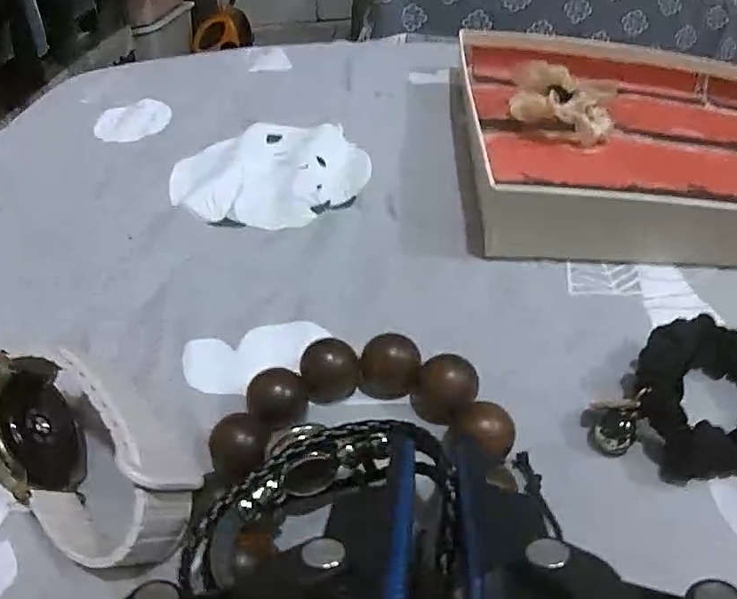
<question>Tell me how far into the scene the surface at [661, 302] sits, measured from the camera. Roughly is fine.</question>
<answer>0.20 meters or so.</answer>
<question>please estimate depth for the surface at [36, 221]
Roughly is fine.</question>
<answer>Looks like 0.26 meters.</answer>
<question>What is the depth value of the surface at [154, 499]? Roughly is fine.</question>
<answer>Roughly 0.12 meters.</answer>
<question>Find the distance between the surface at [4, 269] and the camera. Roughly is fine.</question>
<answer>The camera is 0.23 meters from the surface at [4, 269].</answer>
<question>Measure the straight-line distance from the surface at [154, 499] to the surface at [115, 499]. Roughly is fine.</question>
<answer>About 0.04 meters.</answer>
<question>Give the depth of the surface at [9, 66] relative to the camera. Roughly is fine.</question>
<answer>It's about 1.26 meters away.</answer>
